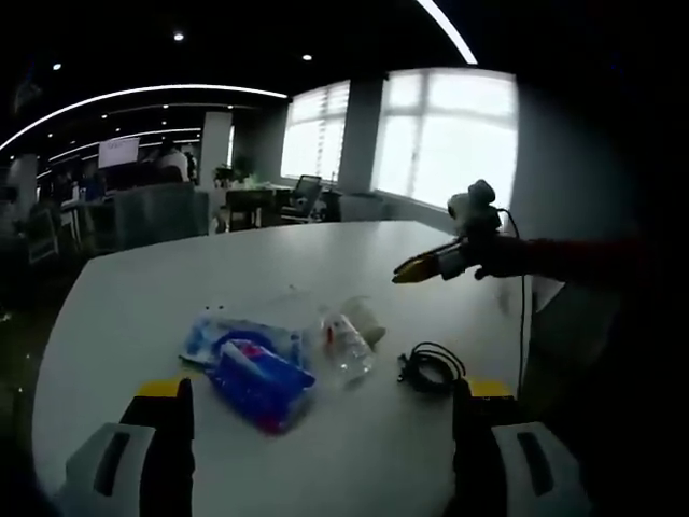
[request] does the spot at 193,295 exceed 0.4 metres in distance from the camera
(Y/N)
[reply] Y
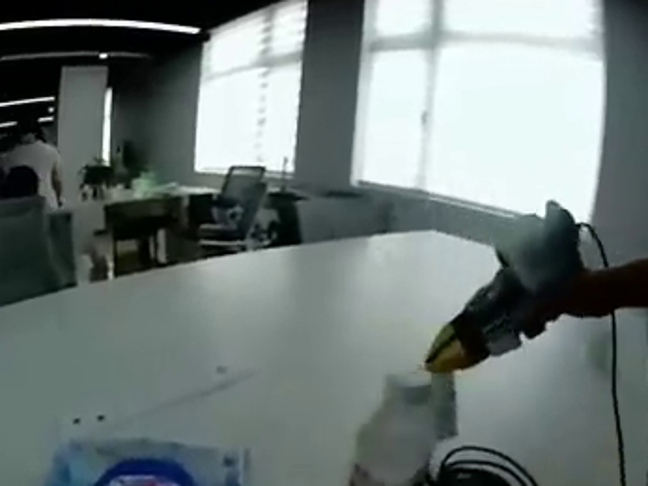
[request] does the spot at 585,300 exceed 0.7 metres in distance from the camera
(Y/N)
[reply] N
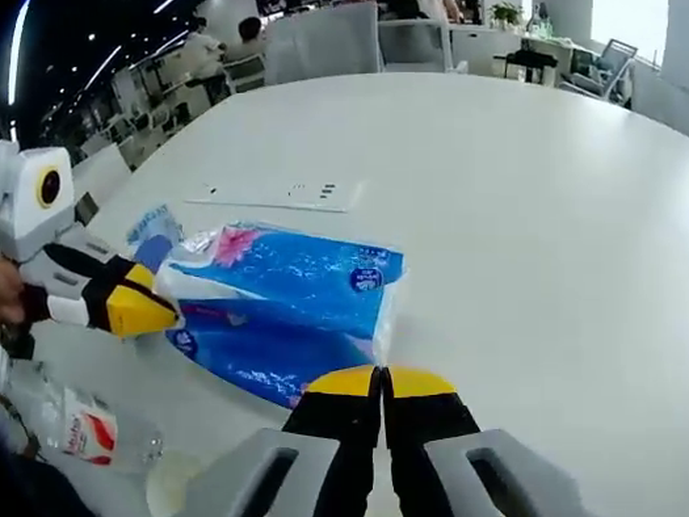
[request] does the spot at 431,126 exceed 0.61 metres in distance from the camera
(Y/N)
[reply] N
